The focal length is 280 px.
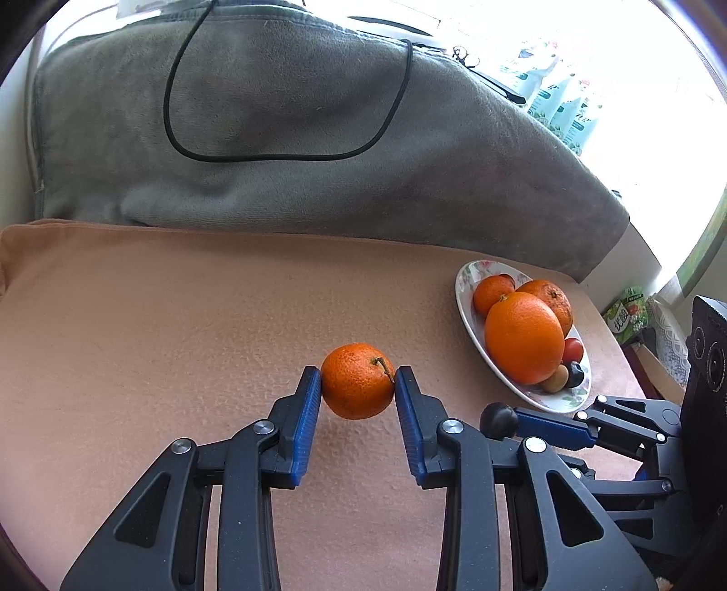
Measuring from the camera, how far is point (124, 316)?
0.143 metres

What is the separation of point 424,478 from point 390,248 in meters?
0.226

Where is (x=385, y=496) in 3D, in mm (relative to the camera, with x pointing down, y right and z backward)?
(107, 15, -127)

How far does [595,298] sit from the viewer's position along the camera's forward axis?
1.768ft

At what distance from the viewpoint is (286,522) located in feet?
0.340

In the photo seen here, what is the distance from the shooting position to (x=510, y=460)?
0.063m

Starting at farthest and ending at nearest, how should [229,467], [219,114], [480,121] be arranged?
[480,121]
[219,114]
[229,467]

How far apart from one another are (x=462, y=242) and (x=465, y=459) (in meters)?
0.267

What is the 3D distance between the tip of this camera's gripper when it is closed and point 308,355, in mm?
55

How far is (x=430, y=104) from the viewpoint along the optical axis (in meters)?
0.171

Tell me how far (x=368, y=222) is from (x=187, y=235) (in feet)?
0.522

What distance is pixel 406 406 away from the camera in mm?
92

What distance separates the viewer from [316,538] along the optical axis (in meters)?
0.102

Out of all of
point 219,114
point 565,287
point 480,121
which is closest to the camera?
point 219,114

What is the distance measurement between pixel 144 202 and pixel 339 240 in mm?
185

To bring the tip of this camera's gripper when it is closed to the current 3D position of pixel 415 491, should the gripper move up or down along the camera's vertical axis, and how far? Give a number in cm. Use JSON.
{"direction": "down", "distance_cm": 7.5}

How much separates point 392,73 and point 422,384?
0.737 feet

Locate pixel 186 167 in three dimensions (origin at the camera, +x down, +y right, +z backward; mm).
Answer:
(-104, -133, -168)

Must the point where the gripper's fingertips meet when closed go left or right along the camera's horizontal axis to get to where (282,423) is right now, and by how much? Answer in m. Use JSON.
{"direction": "left", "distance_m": 0.024}

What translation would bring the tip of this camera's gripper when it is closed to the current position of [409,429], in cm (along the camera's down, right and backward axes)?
(0.7, 1.7, 4.6)

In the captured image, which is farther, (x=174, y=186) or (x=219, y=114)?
(x=174, y=186)

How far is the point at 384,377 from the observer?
0.384ft

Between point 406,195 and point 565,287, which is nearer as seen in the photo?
point 406,195

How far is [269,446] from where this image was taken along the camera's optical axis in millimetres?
74

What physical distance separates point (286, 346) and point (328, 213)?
109 mm

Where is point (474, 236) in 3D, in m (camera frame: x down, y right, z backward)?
(-0.073, 0.130, -0.287)

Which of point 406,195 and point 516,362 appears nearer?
point 516,362
